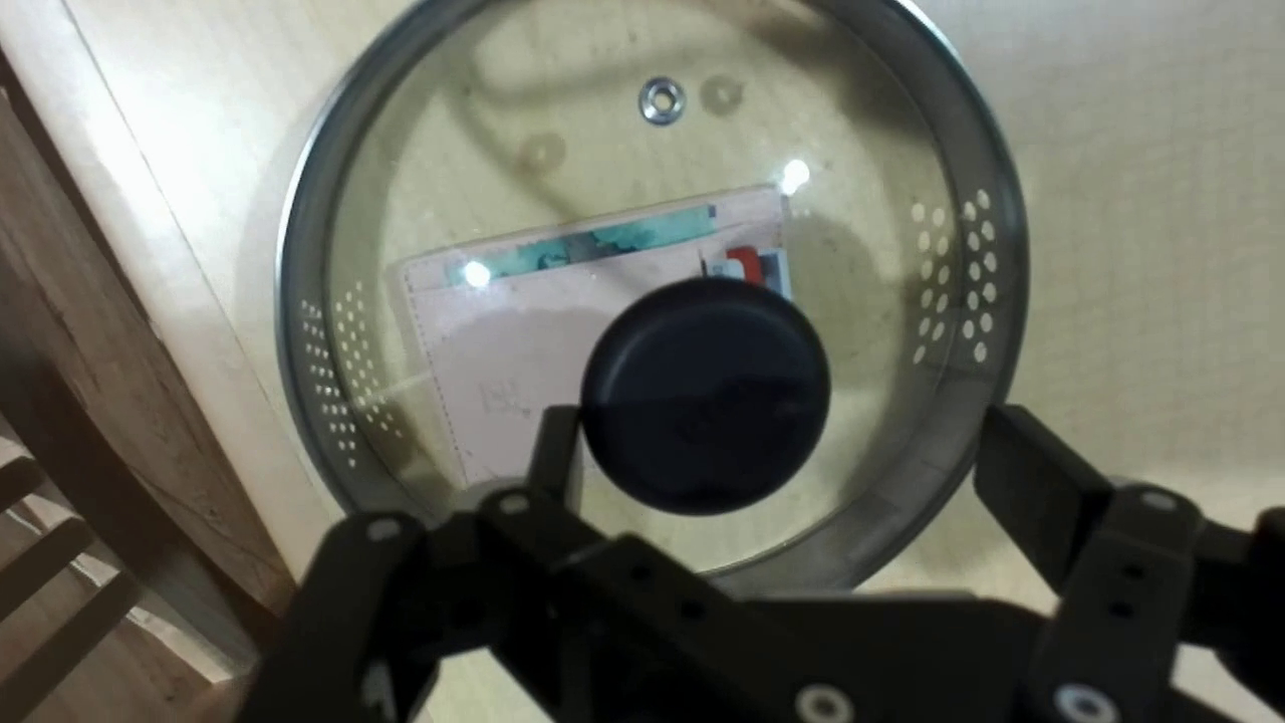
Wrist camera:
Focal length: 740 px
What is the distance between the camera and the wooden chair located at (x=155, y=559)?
About 499 mm
